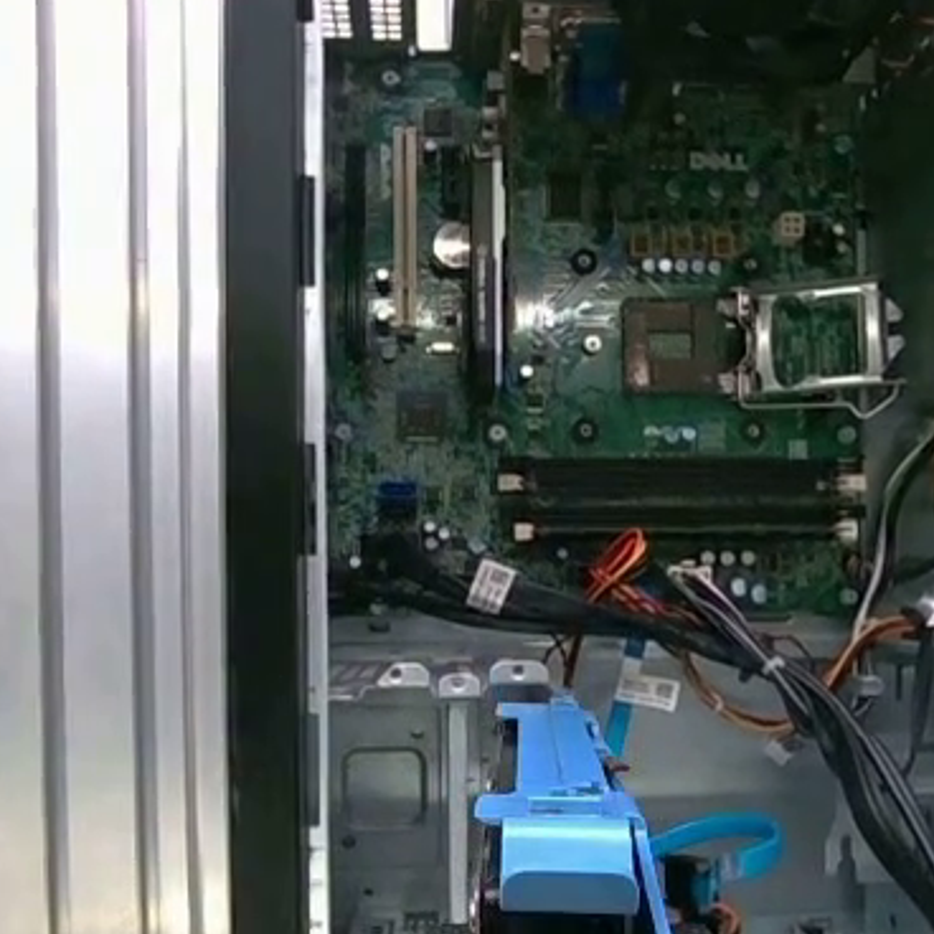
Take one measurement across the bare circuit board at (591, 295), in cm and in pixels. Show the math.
Real size ≈ 19.5 cm
Opposite edges: (579, 563), (600, 122)
Size in the image = √((600 − 579)² + (563 − 122)²) = 441 px
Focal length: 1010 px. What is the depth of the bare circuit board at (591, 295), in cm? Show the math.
Distance from the camera = focal length × real size ÷ size in the image = 1010 × 19.5 ÷ 441 = 44.7 cm
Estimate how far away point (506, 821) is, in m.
0.139
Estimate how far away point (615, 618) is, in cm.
37.4
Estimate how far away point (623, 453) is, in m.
0.444
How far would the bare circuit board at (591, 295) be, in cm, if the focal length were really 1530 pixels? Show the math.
Distance from the camera = focal length × real size ÷ size in the image = 1530 × 19.5 ÷ 441 = 67.7 cm
